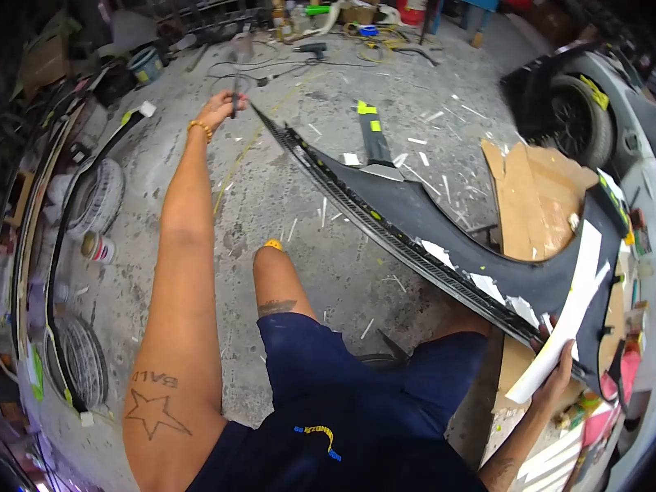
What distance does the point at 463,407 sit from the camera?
0.89 meters

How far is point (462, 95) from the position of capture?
54.02 inches

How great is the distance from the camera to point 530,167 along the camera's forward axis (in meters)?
0.59

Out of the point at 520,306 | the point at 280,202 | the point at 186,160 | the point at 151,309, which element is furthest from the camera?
the point at 280,202

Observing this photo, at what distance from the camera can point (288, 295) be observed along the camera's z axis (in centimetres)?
53.0

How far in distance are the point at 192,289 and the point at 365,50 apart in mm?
2010

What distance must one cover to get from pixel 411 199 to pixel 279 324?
0.41 metres

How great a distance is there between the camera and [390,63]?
1436 millimetres

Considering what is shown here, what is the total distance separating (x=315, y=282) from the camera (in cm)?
106.6

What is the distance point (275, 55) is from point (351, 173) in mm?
1688

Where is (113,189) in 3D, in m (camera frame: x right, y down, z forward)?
(-1.270, -0.335, 1.058)

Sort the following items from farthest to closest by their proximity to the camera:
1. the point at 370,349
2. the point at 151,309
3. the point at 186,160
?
the point at 370,349 > the point at 186,160 > the point at 151,309

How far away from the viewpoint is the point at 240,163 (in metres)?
1.22

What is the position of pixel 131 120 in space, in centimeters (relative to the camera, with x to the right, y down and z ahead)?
(-120.9, -77.8, 105.7)

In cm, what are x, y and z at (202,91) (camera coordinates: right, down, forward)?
(-91.0, -113.5, 142.5)

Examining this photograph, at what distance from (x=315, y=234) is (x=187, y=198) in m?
0.82

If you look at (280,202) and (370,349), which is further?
(280,202)

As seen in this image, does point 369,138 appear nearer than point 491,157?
Yes

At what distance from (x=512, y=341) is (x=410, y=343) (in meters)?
0.56

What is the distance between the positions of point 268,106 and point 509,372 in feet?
5.59

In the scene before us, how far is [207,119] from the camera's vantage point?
40.3cm

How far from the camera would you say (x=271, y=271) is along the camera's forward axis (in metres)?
0.55
